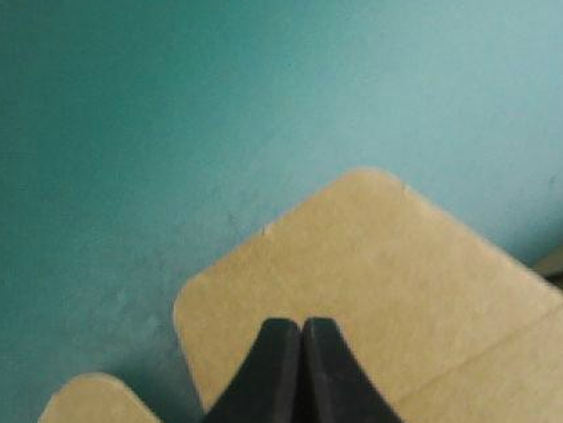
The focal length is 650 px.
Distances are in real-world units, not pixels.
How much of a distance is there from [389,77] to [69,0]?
0.20 meters

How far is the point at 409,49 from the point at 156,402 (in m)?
0.26

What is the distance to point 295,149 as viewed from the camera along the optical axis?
38.8 centimetres

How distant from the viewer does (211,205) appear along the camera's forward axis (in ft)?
1.24

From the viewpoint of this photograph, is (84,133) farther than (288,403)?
Yes

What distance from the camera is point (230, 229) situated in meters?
0.38

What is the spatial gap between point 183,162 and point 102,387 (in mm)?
130

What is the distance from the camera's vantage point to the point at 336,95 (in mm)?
397

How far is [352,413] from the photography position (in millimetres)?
87

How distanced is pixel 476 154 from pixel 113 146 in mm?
215

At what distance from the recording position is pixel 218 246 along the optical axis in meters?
0.37

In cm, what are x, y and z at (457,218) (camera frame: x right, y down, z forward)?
(10.4, 0.4, 38.6)

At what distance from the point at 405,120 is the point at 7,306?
0.25 meters

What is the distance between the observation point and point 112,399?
0.33 metres

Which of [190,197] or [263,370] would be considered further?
[190,197]

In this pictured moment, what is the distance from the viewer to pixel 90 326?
360 millimetres

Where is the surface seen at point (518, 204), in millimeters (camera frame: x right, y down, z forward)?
(141, -4, 389)

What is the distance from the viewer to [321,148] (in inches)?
15.34

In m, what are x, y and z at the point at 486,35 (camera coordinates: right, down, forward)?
(0.130, -0.111, 0.411)

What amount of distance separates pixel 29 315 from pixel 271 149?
0.16m
